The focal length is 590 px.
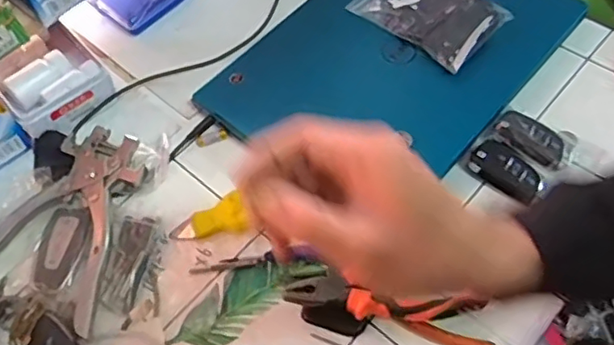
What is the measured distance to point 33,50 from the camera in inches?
23.14

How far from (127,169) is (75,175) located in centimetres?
4.6

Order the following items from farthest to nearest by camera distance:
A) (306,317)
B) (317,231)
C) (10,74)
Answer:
(10,74)
(306,317)
(317,231)

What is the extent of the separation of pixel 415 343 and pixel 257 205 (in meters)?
0.231

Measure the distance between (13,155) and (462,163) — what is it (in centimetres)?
42.3

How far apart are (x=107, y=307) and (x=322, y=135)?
29.5 cm

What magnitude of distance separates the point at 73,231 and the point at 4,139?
0.394ft

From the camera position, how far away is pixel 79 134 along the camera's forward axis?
1.830 feet

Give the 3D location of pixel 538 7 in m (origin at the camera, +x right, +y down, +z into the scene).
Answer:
(0.230, -0.164, 0.588)

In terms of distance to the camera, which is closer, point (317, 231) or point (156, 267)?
point (317, 231)

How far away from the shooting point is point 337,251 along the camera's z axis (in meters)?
0.281

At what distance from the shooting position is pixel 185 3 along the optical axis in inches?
26.33

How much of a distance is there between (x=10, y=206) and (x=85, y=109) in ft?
0.384

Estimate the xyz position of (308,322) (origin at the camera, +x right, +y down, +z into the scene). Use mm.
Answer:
(1, 119, 474)

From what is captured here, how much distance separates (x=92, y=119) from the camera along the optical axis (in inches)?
22.42

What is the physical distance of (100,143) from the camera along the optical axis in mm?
544

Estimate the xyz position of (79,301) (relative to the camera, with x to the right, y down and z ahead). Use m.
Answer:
(-0.189, 0.107, 0.482)

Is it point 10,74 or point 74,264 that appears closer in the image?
point 74,264

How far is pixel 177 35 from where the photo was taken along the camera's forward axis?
0.659m

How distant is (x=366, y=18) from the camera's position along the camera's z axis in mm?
606

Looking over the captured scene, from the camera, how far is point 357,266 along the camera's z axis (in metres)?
0.284

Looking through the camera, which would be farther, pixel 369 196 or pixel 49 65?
pixel 49 65

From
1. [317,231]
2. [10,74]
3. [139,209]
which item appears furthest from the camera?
[10,74]
